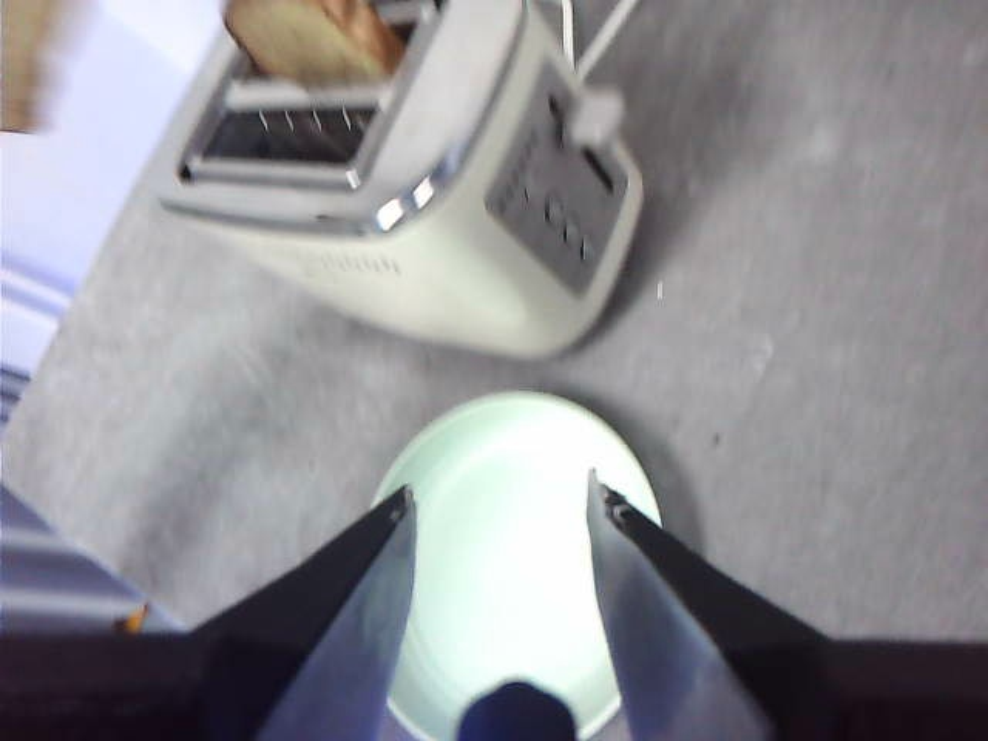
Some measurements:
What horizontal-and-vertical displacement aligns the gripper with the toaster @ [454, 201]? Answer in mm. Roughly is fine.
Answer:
23 millimeters left and 30 millimeters up
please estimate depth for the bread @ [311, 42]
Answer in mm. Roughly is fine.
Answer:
roughly 369 millimeters
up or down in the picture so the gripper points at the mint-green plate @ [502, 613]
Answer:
down
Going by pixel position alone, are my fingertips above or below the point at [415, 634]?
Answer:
above
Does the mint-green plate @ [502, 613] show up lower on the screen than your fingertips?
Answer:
yes
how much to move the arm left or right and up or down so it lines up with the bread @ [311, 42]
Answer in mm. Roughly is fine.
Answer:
103 millimeters left and 99 millimeters up
